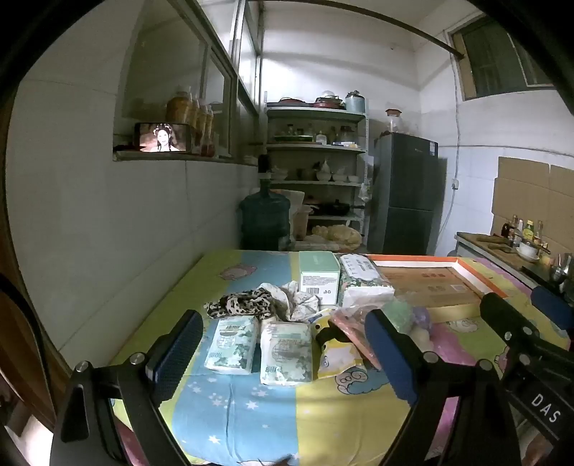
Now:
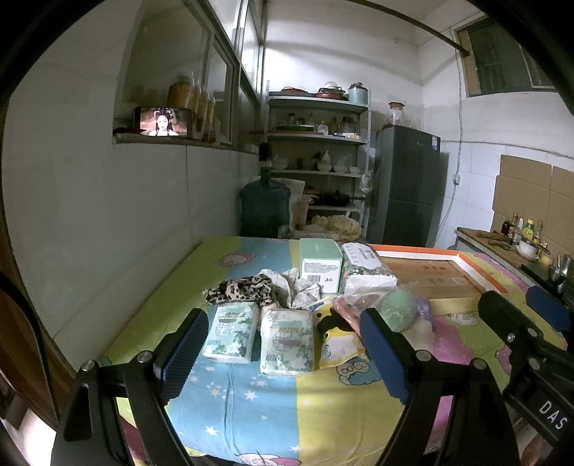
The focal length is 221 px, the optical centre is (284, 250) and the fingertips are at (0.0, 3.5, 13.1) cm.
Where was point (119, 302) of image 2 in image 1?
[122, 314]
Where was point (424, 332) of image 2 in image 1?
[422, 341]
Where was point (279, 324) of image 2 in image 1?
[278, 337]
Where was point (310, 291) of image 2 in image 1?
[309, 304]
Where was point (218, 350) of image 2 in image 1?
[219, 362]
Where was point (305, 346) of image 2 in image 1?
[303, 358]
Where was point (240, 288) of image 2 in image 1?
[240, 303]
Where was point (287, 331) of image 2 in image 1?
[286, 343]
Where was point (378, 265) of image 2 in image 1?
[376, 276]
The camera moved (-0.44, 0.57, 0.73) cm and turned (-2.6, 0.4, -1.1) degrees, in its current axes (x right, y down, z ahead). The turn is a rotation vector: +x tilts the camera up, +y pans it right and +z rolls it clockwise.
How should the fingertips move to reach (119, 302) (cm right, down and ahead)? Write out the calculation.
Match in image 1: (122, 314)
Lens distortion: too large to triangulate
Depth by eye: about 24.5 cm
Right of the camera: about -23.9 cm
Down from the camera: about 7.5 cm
From the fingertips = (right, down, depth) - fingertips = (-23.9, 7.5, 24.5) - (0.0, 3.5, 13.1) = (-23.9, 4.0, 11.4) cm
Between the fingers? no
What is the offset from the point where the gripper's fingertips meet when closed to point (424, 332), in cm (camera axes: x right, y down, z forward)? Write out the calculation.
Match in image 1: (422, 341)
Lens distortion: too large to triangulate
Depth by eye: about 21.6 cm
Right of the camera: about 17.1 cm
Down from the camera: about 10.1 cm
From the fingertips = (right, down, depth) - fingertips = (17.1, 10.1, 21.6) - (0.0, 3.5, 13.1) = (17.1, 6.6, 8.5) cm
Between the fingers? no
